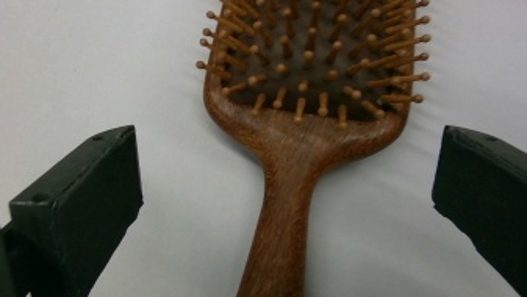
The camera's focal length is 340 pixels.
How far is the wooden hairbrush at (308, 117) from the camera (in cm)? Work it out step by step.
Real size ≈ 7.6 cm
Opposite edges: (212, 116), (406, 119)
Size in the image = sqrt((406 - 212)^2 + (119 - 116)^2) = 194 px
Depth = focal length * real size / size in the image = 340 * 7.6 / 194 = 13.3 cm
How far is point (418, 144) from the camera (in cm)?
14.1
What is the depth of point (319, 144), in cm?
12.9
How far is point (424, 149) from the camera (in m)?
0.140
